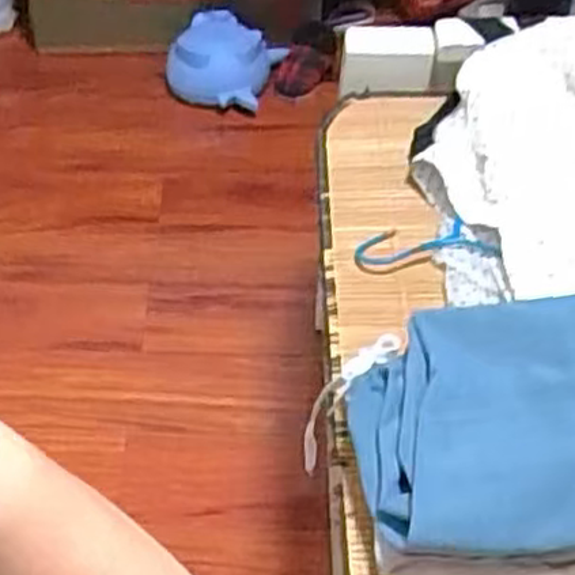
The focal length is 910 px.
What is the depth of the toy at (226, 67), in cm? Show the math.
Edges: (174, 39), (264, 88)
Physical size ≈ 20.1 cm
Apparent size = √((264 - 174)² + (88 - 39)²) = 102 px
Depth = focal length · physical size / apparent size = 910 · 20.1 / 102 = 179.3 cm
